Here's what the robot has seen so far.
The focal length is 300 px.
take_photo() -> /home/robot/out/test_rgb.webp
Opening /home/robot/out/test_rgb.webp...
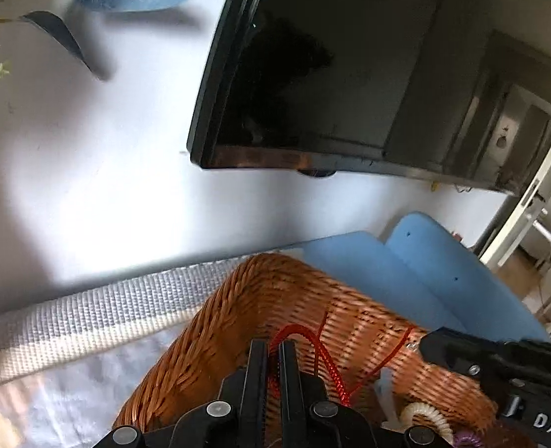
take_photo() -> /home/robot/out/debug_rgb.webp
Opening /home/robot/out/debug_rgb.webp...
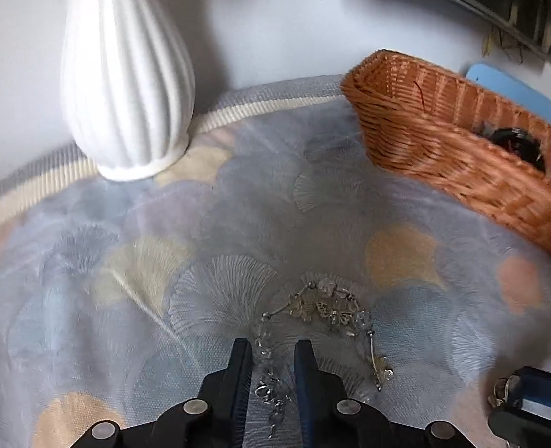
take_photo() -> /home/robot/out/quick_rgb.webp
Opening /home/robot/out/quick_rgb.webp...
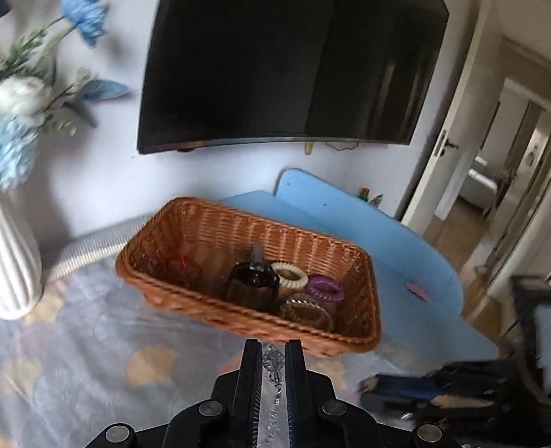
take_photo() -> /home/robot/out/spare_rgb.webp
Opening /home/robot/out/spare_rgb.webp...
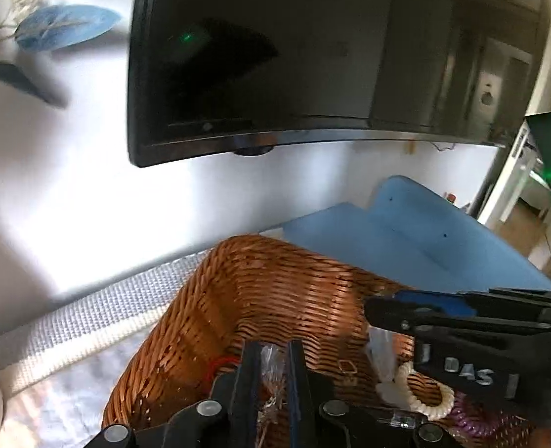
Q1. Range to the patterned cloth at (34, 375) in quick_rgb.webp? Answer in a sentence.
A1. It's about 201 millimeters away.

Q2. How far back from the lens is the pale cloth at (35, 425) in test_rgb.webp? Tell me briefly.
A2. 112 millimeters from the camera.

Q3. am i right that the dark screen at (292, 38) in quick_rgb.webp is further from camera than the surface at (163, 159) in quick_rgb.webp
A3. No

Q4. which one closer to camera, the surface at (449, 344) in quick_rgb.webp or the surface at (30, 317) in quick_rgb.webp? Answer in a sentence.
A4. It looks like the surface at (30, 317) in quick_rgb.webp is nearer.

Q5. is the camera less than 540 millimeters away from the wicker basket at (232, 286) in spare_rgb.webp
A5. Yes

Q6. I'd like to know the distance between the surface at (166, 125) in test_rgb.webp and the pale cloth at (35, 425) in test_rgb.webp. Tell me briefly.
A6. About 213 millimeters, straight-line.

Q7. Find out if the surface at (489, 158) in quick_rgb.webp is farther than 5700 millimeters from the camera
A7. No

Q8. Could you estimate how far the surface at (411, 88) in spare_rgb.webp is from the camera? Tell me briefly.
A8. Close to 205 millimeters.

